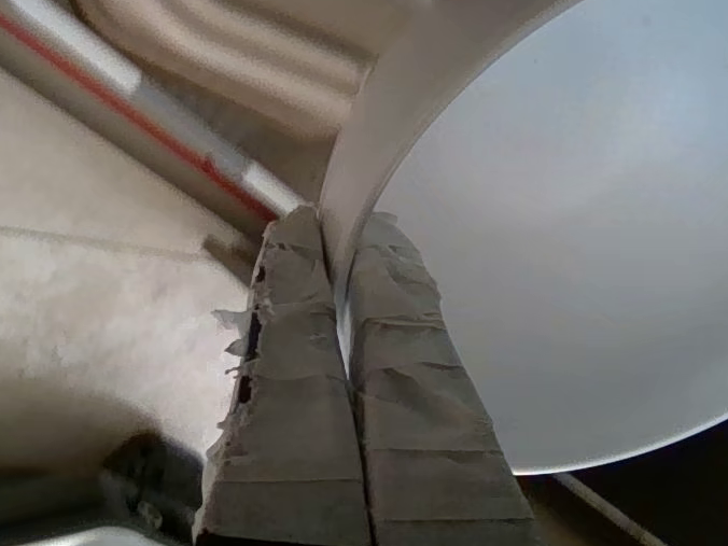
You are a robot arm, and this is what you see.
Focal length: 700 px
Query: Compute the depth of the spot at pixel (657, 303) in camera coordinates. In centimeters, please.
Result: 14.9cm.
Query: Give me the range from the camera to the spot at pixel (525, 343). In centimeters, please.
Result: 14.9cm.
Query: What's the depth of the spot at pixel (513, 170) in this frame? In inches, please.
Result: 5.5in.
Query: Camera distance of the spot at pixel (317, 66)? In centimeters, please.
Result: 27.4cm.
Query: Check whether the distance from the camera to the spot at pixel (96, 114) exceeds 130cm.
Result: No.
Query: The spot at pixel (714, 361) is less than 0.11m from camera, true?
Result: No.
